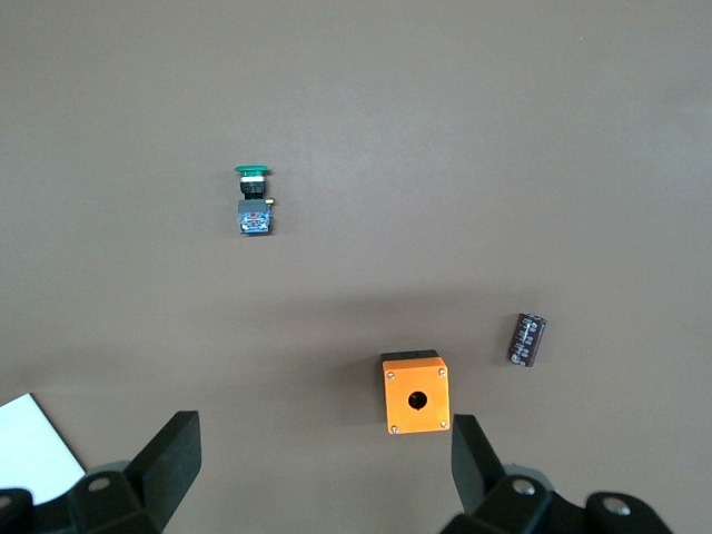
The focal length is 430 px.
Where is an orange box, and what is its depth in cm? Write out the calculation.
Location: (416, 388)
Edges: (414, 352), (419, 432)
Apparent span = sqrt((419 - 414)**2 + (432 - 352)**2) = 80 px
Physical span ~ 9.2 cm
Distance = focal length * physical span / apparent span = 430 * 9.2 / 80 = 49.4 cm
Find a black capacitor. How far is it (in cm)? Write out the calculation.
Location: (530, 325)
Edges: (518, 364), (533, 315)
Apparent span = sqrt((533 - 518)**2 + (364 - 315)**2) = 51 px
Physical span ~ 6.4 cm
Distance = focal length * physical span / apparent span = 430 * 6.4 / 51 = 54.0 cm
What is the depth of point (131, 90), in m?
0.504
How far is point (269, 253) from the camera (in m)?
0.532
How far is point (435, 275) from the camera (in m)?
0.540
